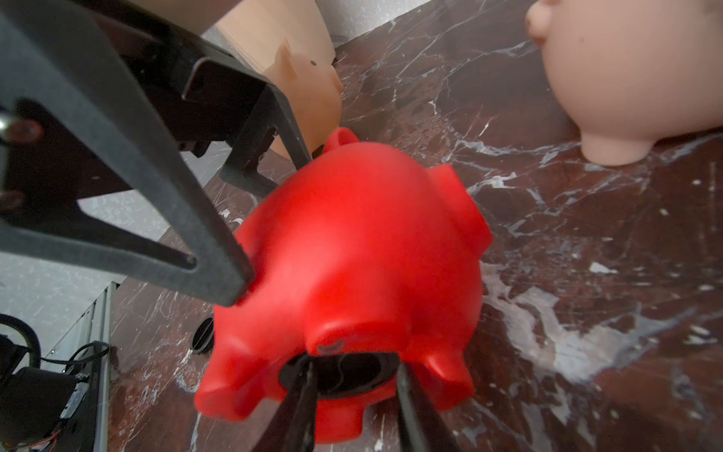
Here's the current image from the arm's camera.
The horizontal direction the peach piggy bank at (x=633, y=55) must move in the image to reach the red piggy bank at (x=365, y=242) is left.
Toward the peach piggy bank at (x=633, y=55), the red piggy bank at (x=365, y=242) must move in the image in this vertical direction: up.
